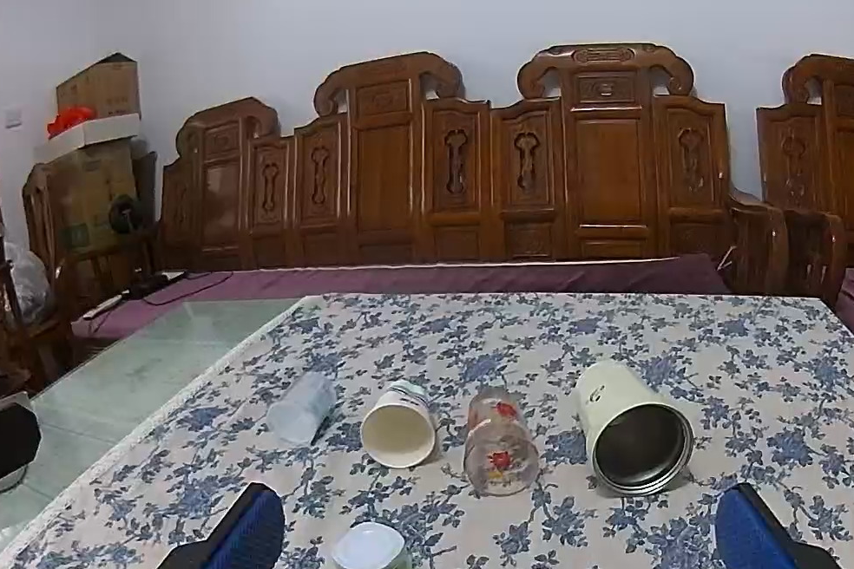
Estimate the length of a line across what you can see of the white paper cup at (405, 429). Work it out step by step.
True size: about 7.2 cm
Opposite edges: (372, 407), (434, 448)
Size in the image = sqrt((434 - 372)^2 + (448 - 407)^2) = 74 px
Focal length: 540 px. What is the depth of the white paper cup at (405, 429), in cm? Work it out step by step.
Distance from the camera = focal length * true size / size in the image = 540 * 7.2 / 74 = 52.5 cm
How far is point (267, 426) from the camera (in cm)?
60.0
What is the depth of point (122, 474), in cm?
50.3
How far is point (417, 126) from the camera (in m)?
1.583
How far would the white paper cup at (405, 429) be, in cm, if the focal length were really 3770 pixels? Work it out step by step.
Distance from the camera = focal length * true size / size in the image = 3770 * 7.2 / 74 = 366.8 cm
